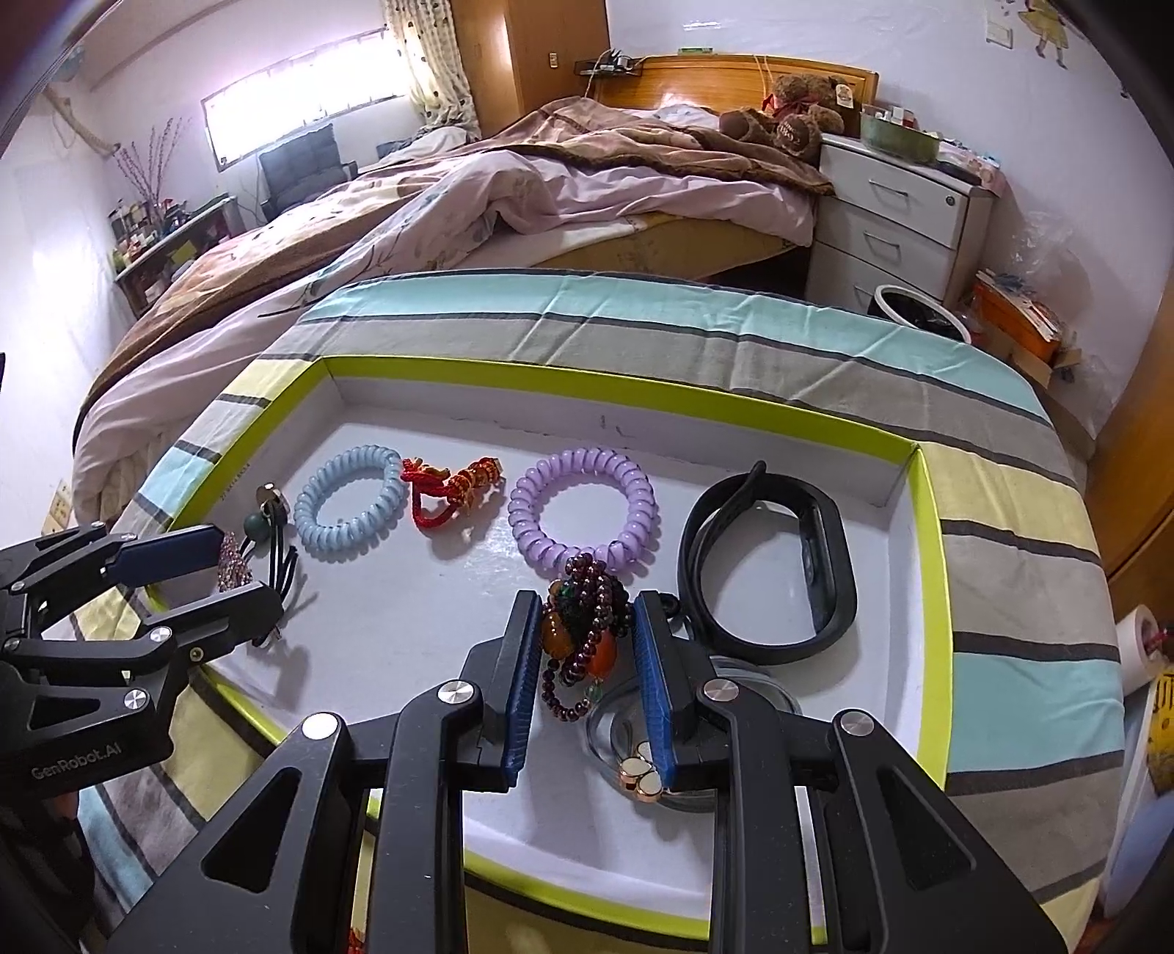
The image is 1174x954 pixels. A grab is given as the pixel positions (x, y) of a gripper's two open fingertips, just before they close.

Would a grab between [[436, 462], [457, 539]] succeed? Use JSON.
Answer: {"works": true}

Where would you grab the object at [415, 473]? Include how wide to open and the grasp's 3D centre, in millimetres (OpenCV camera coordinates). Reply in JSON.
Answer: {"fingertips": [[449, 459], [467, 536]], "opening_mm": 40, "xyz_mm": [-47, 1, 165]}

